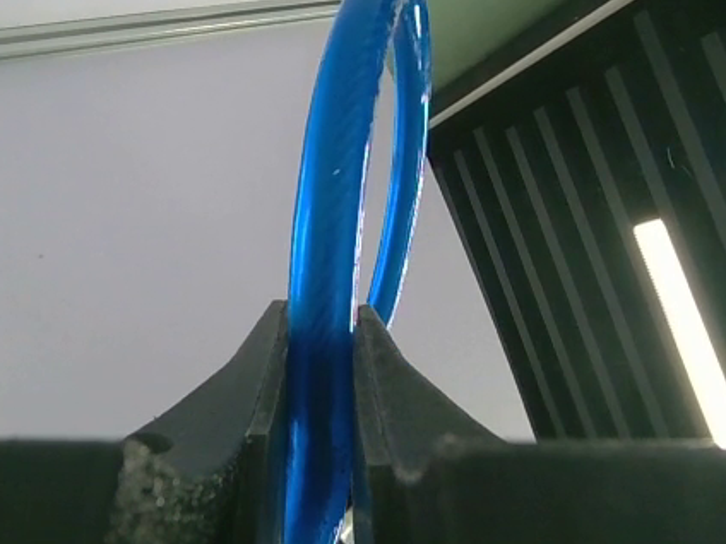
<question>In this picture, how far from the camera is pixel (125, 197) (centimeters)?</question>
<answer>Approximately 80.3 centimeters.</answer>
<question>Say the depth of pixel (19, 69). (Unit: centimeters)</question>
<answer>76.9 centimeters from the camera.</answer>
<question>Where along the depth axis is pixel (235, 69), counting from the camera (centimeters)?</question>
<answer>91.4 centimeters from the camera.</answer>
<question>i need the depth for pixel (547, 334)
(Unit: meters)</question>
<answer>Around 2.625 meters.</answer>
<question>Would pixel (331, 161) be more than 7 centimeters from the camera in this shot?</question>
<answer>yes</answer>
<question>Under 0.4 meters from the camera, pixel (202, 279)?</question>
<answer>no</answer>
